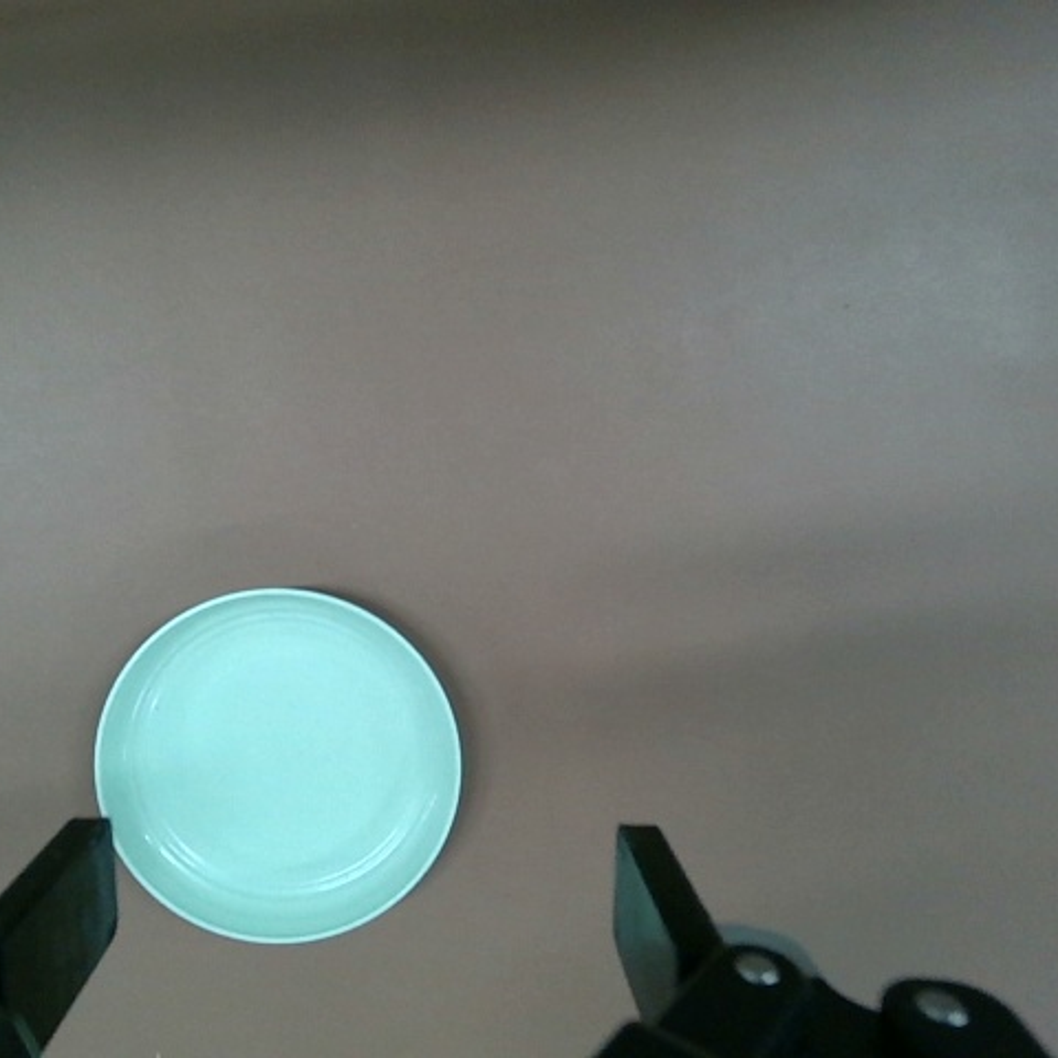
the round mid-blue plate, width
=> Roughly 7.8 inches.
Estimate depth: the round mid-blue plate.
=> Roughly 19.1 inches.
